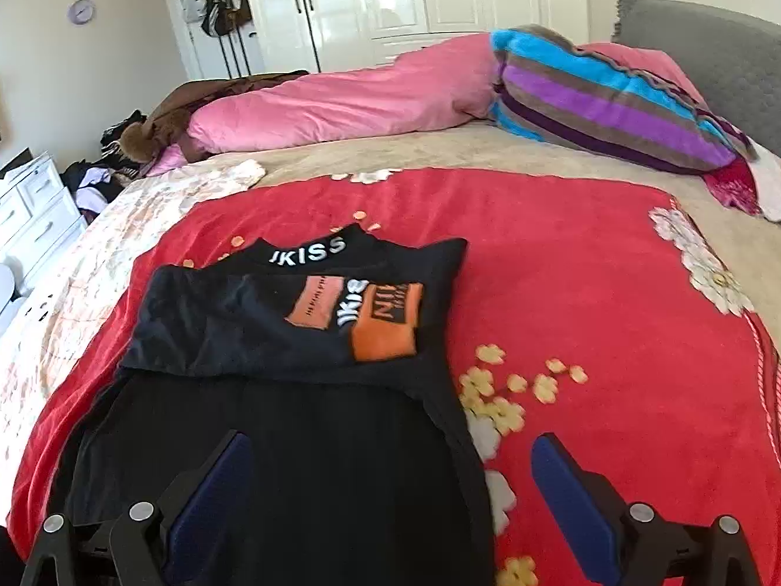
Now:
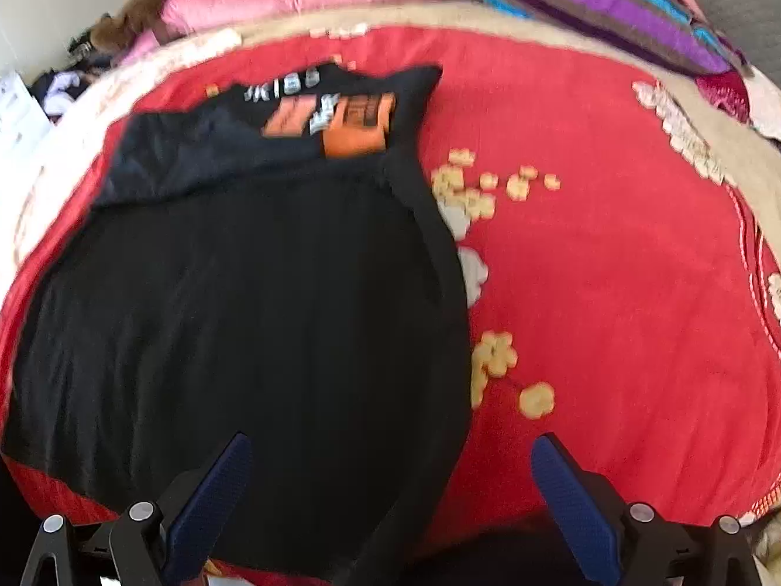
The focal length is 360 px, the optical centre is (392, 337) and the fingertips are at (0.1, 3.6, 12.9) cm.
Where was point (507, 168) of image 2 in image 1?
[534, 365]
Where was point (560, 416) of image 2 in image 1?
out of view
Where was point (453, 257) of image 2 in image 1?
[481, 484]
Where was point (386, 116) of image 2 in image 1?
[415, 311]
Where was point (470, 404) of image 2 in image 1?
out of view
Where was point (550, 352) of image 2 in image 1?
[568, 571]
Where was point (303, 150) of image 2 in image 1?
[332, 351]
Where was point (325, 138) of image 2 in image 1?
[354, 337]
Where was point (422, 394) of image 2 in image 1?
out of view
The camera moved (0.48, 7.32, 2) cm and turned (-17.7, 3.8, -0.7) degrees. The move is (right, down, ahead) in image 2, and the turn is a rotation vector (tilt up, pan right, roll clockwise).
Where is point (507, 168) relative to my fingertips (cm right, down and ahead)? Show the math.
Match in image 1: (534, 365)
Lens distortion: too large to triangulate
Depth by eye: about 25.7 cm
Right of the camera: about 9.3 cm
Down from the camera: about -13.7 cm
From the fingertips = (right, down, depth) - fingertips = (9.3, -13.7, 25.7) - (0.1, 3.6, 12.9) = (9.2, -17.3, 12.8) cm
Between the fingers? no
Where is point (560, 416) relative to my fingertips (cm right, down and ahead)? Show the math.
Match in image 1: out of view, so can't triangulate
Depth by eye: about 16.5 cm
Right of the camera: about 8.5 cm
Down from the camera: about 4.0 cm
From the fingertips = (right, down, depth) - fingertips = (8.5, 4.0, 16.5) - (0.1, 3.6, 12.9) = (8.4, 0.4, 3.6) cm
Between the fingers? no
